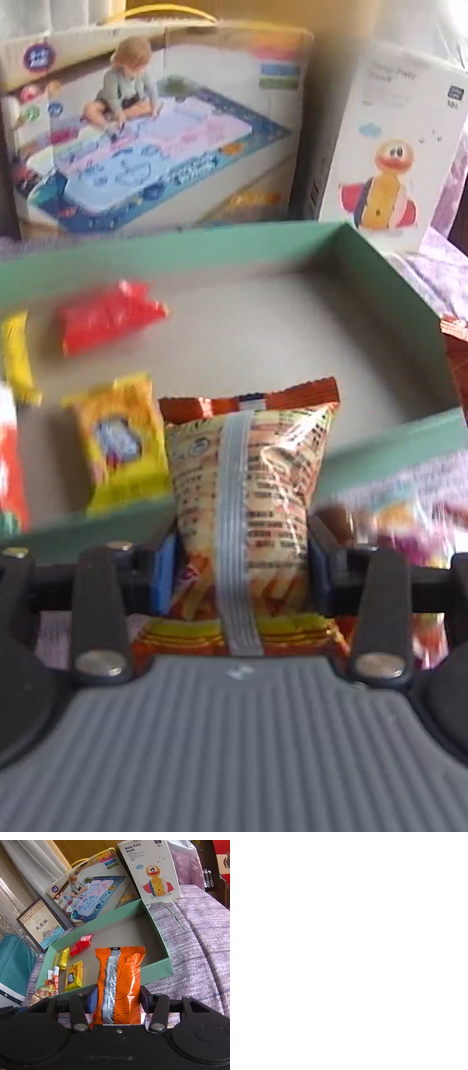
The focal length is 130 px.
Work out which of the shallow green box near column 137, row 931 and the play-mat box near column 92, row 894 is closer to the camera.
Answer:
shallow green box
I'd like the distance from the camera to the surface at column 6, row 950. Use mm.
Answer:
469
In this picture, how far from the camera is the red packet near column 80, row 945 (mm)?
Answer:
405
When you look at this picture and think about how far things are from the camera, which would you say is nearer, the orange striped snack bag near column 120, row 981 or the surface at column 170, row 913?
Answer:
orange striped snack bag near column 120, row 981
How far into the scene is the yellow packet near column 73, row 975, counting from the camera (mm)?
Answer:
343
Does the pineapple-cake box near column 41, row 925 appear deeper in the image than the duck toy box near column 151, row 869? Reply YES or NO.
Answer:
YES
